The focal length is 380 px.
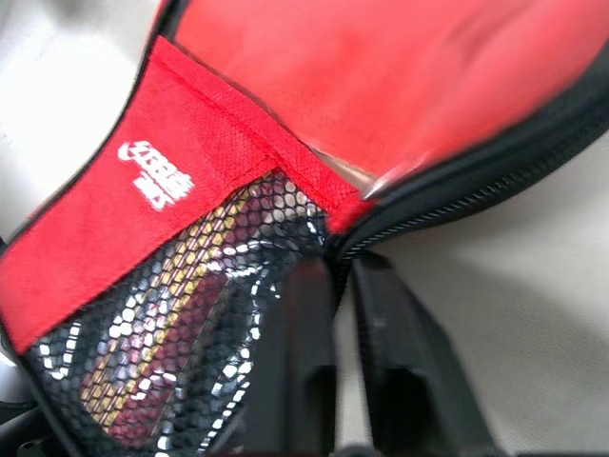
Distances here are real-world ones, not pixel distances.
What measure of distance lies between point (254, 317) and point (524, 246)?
7.5 centimetres

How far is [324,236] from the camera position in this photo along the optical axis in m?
0.099

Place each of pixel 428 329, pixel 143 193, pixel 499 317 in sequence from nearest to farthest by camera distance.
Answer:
pixel 428 329, pixel 499 317, pixel 143 193

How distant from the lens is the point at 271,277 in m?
0.104

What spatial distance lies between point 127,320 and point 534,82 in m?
0.137

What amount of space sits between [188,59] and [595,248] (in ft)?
0.471

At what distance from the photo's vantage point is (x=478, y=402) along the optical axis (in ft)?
0.203

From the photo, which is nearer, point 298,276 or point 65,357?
point 298,276

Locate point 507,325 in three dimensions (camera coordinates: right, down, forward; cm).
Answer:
(5.4, 2.5, 9.7)

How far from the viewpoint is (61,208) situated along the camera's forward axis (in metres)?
0.152

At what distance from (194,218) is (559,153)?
0.102m

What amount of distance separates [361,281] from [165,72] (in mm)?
117

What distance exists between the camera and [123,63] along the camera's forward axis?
185 millimetres

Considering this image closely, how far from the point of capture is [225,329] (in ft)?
0.349

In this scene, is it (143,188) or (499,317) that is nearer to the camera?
(499,317)

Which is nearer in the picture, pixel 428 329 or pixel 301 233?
pixel 428 329

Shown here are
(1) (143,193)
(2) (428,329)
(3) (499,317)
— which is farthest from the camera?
(1) (143,193)

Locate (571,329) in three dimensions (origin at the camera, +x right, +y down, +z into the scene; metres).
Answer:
(0.067, 0.025, 0.092)

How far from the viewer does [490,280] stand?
99 millimetres

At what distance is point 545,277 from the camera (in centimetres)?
9.6

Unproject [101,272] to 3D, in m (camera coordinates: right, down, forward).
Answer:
(-0.070, 0.016, 0.131)

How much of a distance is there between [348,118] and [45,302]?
0.131m

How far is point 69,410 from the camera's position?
4.70 inches
